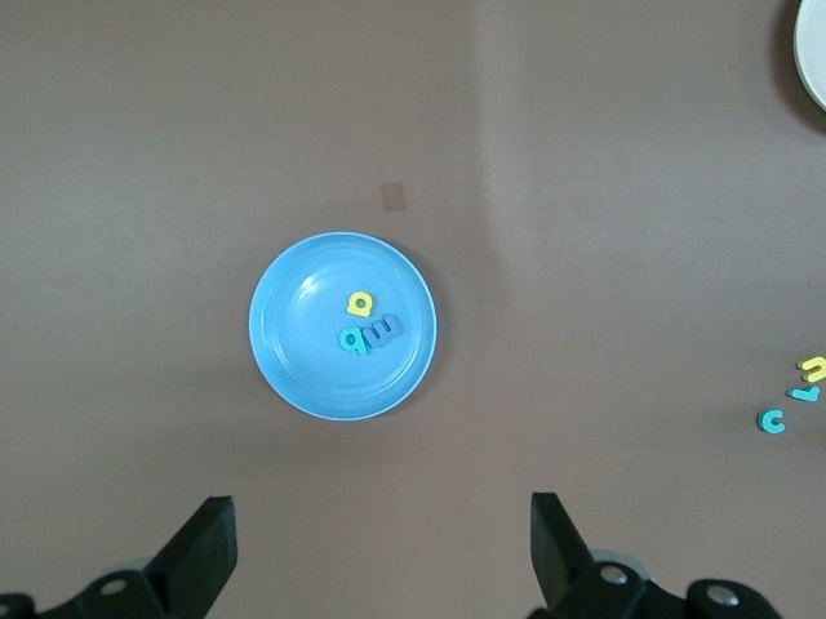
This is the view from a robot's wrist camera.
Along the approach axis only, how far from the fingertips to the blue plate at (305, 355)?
38.1 centimetres.
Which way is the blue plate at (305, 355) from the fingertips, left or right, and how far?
Left: 11.2 centimetres.
